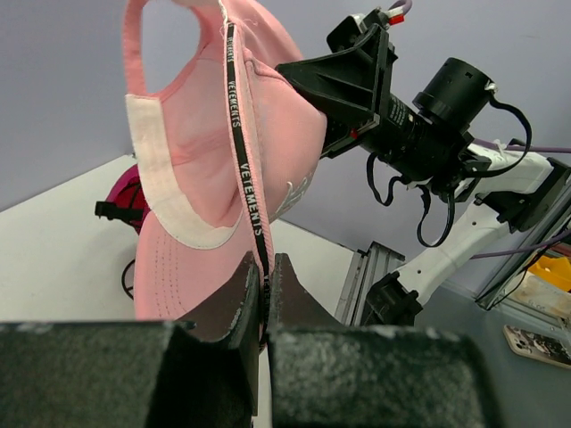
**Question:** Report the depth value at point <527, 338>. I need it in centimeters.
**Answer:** about 78.3 cm

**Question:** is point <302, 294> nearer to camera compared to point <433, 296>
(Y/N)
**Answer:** Y

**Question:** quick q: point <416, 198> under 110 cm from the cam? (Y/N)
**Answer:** Y

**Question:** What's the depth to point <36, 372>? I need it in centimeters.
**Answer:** about 3.0 cm

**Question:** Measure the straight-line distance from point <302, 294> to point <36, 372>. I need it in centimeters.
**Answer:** about 7.1 cm

